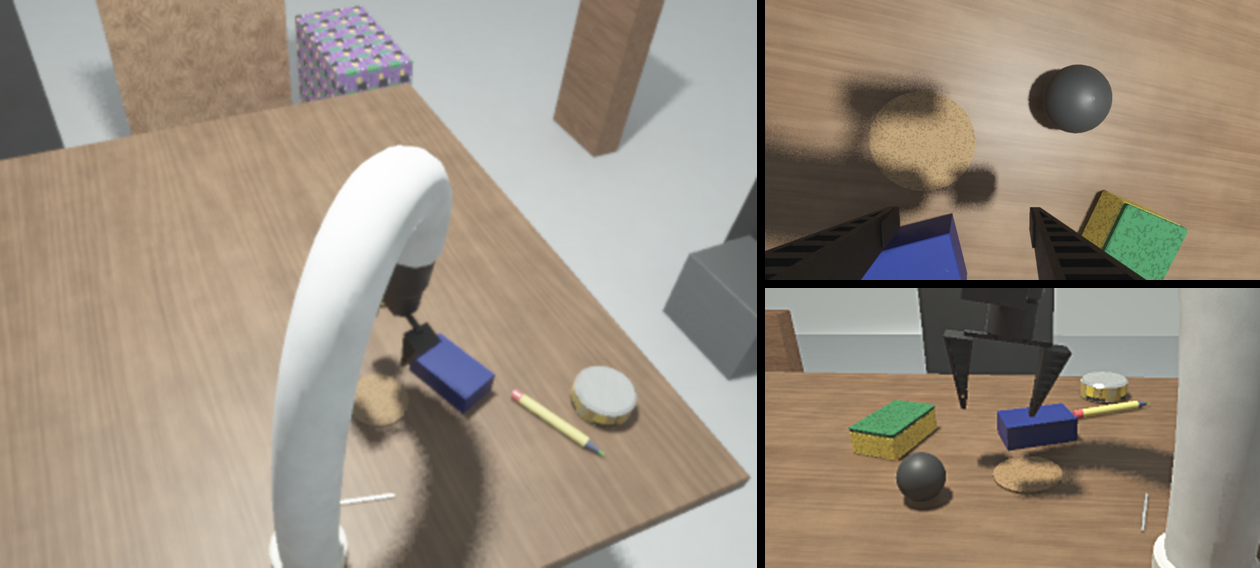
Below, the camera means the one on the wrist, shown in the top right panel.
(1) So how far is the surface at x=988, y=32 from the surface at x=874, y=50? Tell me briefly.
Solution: About 0.094m, straight-line.
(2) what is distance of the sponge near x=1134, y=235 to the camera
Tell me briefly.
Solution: Around 0.216m.
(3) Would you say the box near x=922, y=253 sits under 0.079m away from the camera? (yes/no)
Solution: no
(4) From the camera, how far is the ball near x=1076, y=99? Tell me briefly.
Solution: 0.174m.
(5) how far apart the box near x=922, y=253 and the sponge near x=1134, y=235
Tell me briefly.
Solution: It comes to 0.183m.
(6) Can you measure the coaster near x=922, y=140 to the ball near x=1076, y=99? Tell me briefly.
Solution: About 0.133m, straight-line.
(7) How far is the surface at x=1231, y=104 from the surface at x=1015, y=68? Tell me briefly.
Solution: 0.246m
